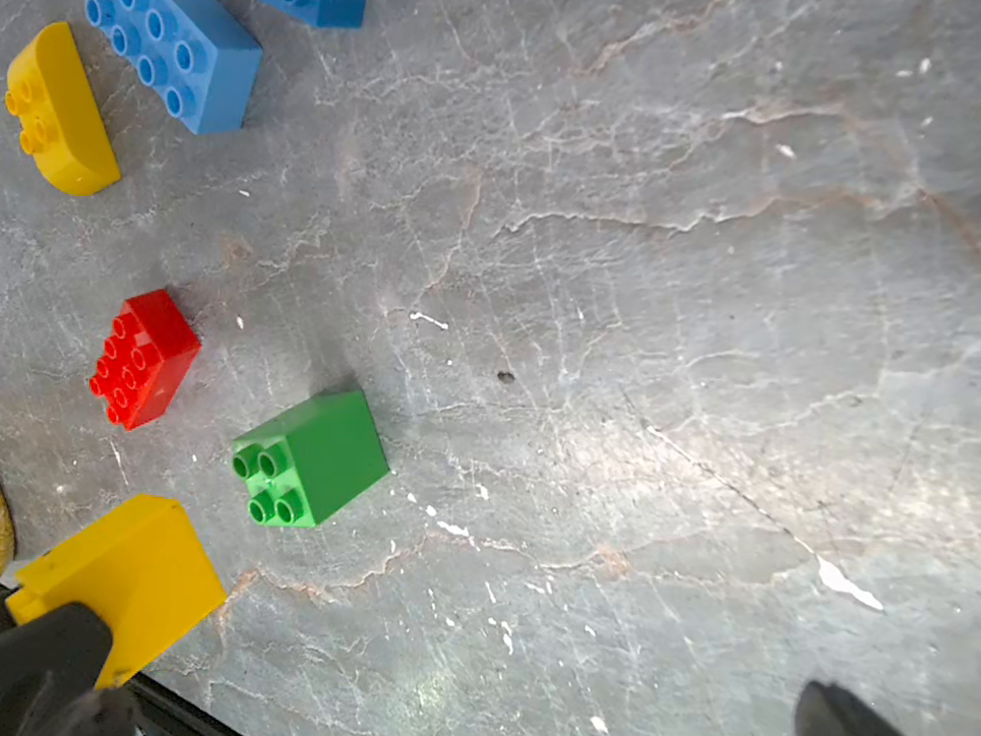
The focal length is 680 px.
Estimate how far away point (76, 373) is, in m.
0.386
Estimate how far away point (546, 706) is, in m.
0.246
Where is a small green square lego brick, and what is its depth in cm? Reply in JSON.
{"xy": [309, 461], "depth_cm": 23.0}
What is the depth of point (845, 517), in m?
0.166
